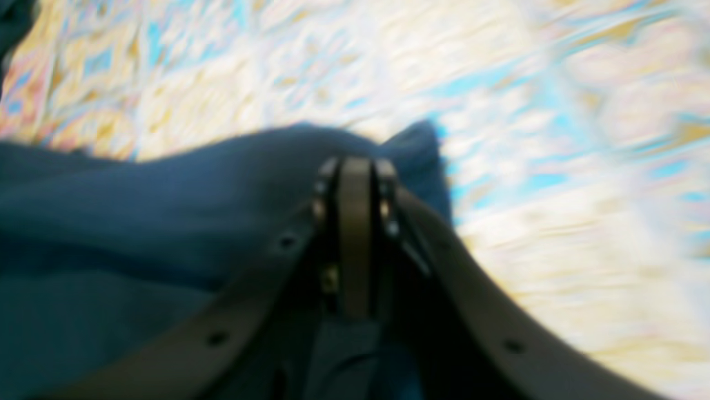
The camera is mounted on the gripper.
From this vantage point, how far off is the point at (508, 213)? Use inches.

7.4 inches.

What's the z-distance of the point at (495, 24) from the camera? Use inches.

9.3 inches.

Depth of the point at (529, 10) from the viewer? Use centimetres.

23.6 centimetres.

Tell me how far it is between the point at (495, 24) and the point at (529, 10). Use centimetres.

2.3 centimetres.

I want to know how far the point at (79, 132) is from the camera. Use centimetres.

27.7 centimetres.

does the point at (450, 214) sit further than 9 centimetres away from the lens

Yep.

